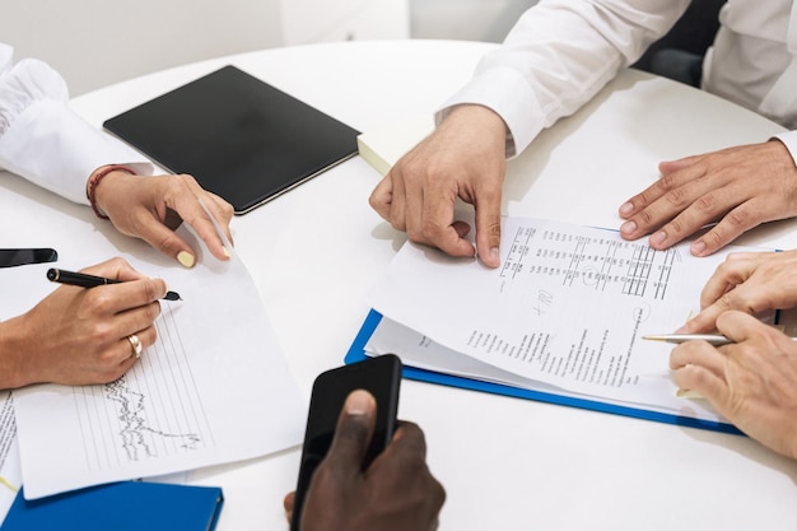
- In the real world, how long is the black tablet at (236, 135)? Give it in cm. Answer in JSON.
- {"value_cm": 27.3}
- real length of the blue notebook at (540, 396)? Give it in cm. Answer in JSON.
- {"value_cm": 33.6}
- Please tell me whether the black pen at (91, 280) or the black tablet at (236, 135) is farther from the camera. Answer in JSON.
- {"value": "black tablet"}
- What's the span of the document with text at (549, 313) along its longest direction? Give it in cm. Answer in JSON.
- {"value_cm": 27.6}
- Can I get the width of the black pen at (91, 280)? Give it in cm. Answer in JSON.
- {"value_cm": 0.9}
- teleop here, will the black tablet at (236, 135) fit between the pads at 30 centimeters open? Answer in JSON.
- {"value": true}
